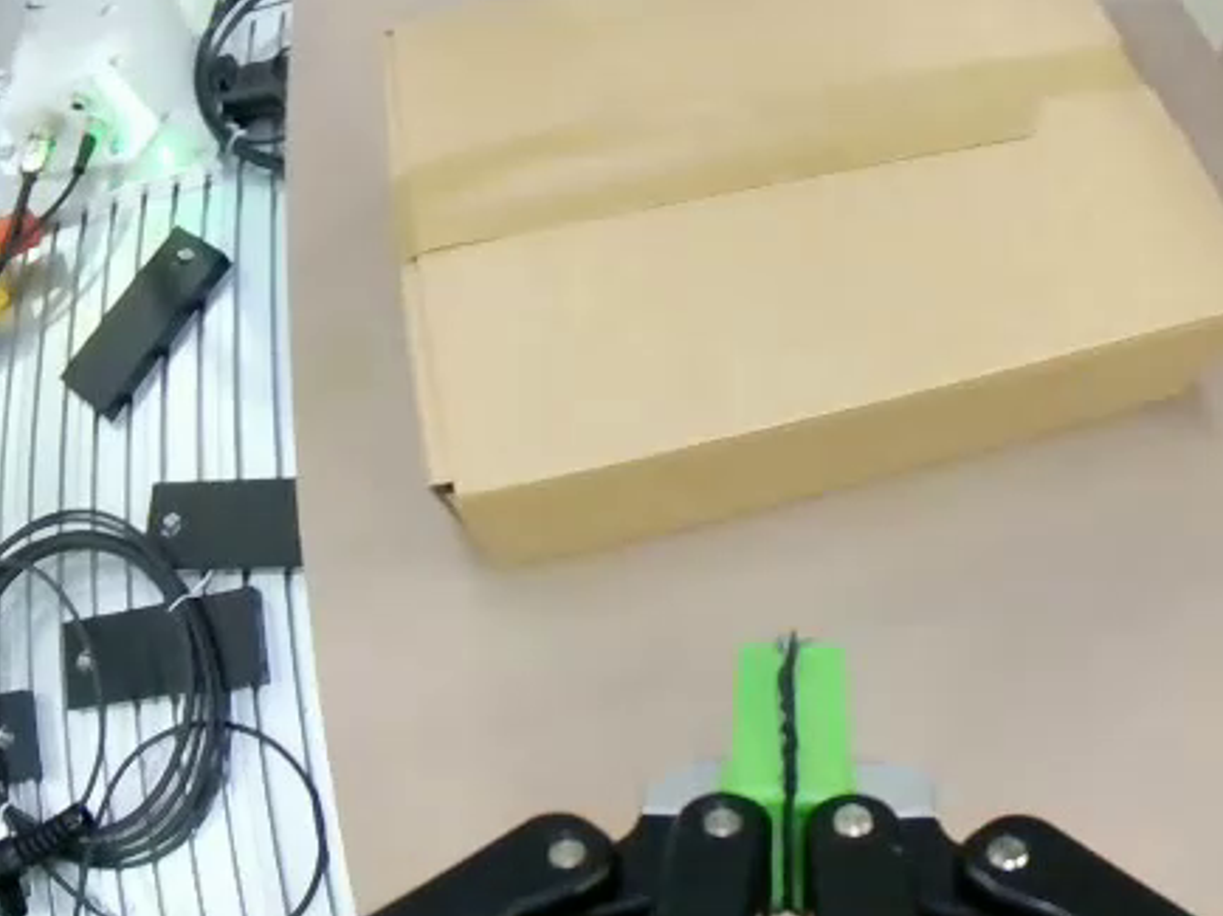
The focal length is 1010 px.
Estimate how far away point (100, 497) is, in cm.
60.1
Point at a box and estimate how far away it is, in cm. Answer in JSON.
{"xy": [666, 356], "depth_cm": 37.3}
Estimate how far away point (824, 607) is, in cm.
44.1
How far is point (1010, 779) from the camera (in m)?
0.409
